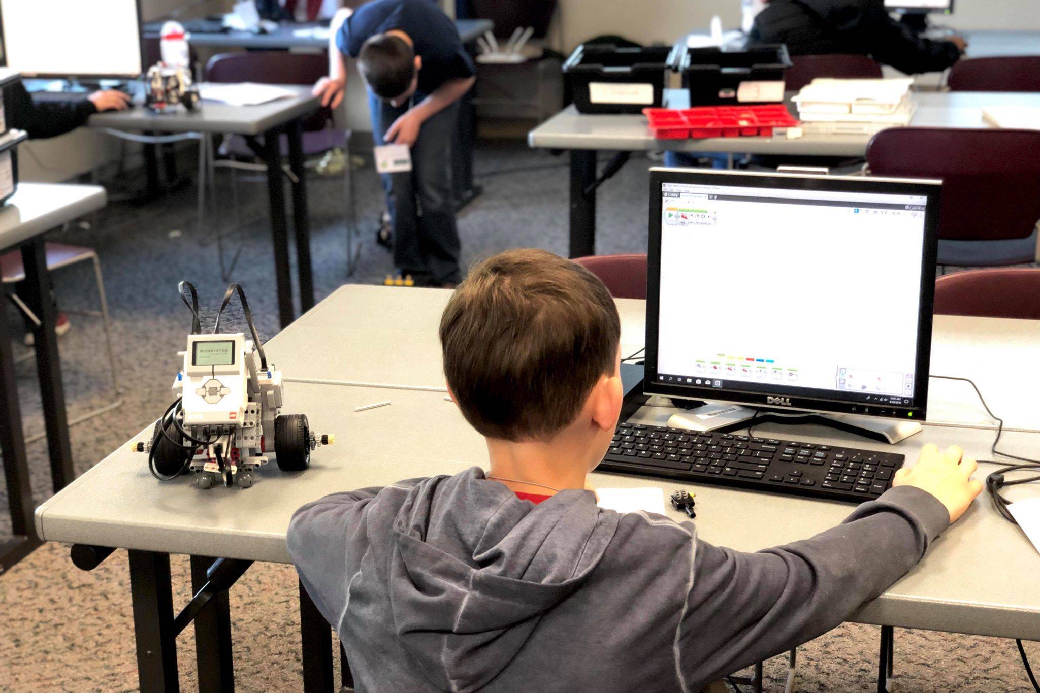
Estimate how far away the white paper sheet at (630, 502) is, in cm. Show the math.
Endpoints: (597, 497), (664, 501)
Real span ~ 7.8 cm
Apparent span = sqrt((664 - 597)**2 + (501 - 497)**2) = 67 px
Focal length ~ 1080 px
Depth = focal length * real span / apparent span = 1080 * 7.8 / 67 = 125.7 cm
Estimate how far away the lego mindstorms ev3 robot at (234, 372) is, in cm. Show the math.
Endpoints: (236, 284), (238, 486)
Real span ~ 24.2 cm
Apparent span = sqrt((238 - 236)**2 + (486 - 284)**2) = 202 px
Depth = focal length * real span / apparent span = 1080 * 24.2 / 202 = 129.4 cm
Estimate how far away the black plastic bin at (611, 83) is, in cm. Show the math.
Endpoints: (563, 66), (667, 68)
Real span ~ 32.1 cm
Apparent span = sqrt((667 - 563)**2 + (68 - 66)**2) = 104 px
Depth = focal length * real span / apparent span = 1080 * 32.1 / 104 = 333.3 cm
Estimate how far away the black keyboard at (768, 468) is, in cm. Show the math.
Endpoints: (610, 445), (891, 480)
Real span ~ 34.3 cm
Apparent span = sqrt((891 - 610)**2 + (480 - 445)**2) = 283 px
Depth = focal length * real span / apparent span = 1080 * 34.3 / 283 = 130.9 cm
